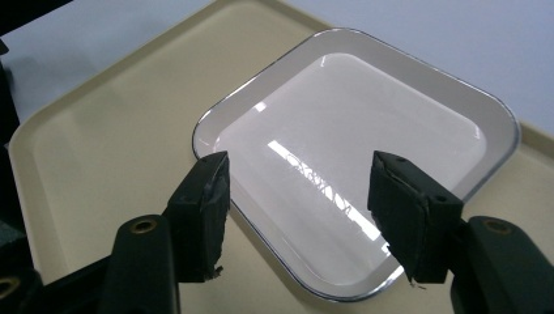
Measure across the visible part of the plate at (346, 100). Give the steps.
True size ≈ 15.7 cm
Edge pixels: (260, 236), (430, 66)
Apparent size = sqrt((430 - 260)^2 + (236 - 66)^2) = 240 px
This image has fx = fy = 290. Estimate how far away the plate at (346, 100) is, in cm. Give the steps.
Depth = focal length * true size / apparent size = 290 * 15.7 / 240 = 19.0 cm
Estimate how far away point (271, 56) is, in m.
0.25
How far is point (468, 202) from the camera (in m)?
0.15
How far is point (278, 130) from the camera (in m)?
0.20
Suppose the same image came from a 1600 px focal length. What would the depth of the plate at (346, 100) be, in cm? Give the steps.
Depth = focal length * true size / apparent size = 1600 * 15.7 / 240 = 104.7 cm
